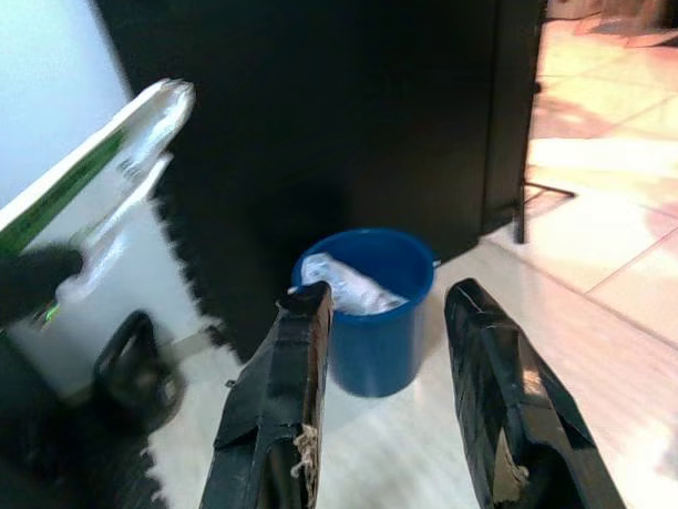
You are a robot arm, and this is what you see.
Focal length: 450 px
> Give an estimate of the distance between the bin near (371, 306) and the spot at pixel (96, 50).
(a) 37.9 centimetres
(b) 173.3 centimetres
(c) 62.9 centimetres
(d) 104.4 centimetres
(c)
> Say the depth of the bin near (371, 306).
(a) 86.6 centimetres
(b) 188.5 centimetres
(a)
> Measure how far the black kettlebell near (137, 366) and the spot at pixel (171, 326) are from each other.
(a) 8.6 centimetres
(b) 42.3 centimetres
(c) 14.6 centimetres
(d) 24.8 centimetres
(c)
> What's farther from the viewpoint: the black kettlebell near (137, 366) or the spot at pixel (96, 50)?
(a) the spot at pixel (96, 50)
(b) the black kettlebell near (137, 366)
(b)
> At what distance from the camera does the spot at pixel (514, 238) appear?
(a) 70.0 centimetres
(b) 131.6 centimetres
(b)
> How far is the spot at pixel (36, 470) located from the spot at pixel (34, 387)?
(a) 3.8 centimetres
(b) 16.2 centimetres
(c) 10.0 centimetres
(d) 6.2 centimetres
(b)
